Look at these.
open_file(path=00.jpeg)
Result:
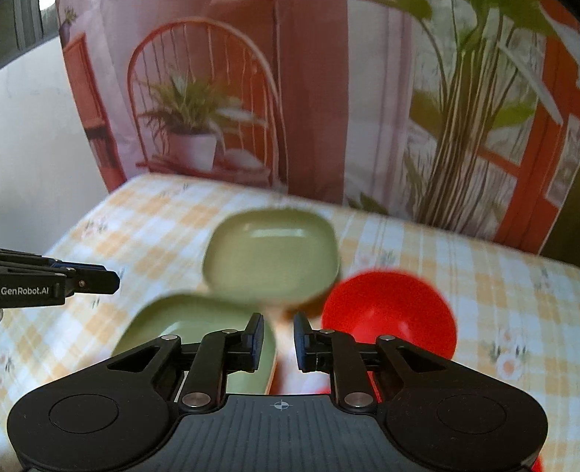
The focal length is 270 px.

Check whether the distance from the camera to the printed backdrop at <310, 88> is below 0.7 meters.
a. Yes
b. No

a

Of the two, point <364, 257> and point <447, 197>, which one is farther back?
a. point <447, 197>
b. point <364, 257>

a

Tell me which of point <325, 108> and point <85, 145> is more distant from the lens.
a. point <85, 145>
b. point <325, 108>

a

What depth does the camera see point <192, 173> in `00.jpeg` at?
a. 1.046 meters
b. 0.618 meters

b

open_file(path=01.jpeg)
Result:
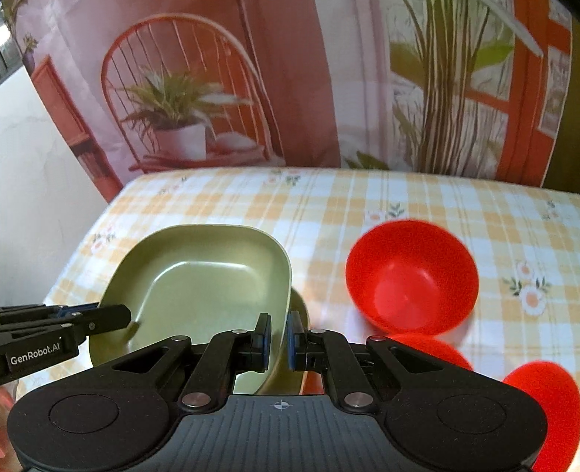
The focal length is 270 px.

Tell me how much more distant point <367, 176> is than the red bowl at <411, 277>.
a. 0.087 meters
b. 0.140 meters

b

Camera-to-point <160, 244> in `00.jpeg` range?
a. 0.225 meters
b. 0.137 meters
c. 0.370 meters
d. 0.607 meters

c

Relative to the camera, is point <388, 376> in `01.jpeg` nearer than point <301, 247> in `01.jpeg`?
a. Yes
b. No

a

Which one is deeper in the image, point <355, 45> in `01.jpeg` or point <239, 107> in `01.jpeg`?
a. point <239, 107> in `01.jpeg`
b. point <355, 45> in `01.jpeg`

a

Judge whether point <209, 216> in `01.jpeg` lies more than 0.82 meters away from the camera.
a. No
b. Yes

a

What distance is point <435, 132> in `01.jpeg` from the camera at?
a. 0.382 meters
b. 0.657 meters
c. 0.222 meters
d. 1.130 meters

a

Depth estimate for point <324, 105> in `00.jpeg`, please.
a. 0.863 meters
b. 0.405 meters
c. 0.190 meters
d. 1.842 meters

b

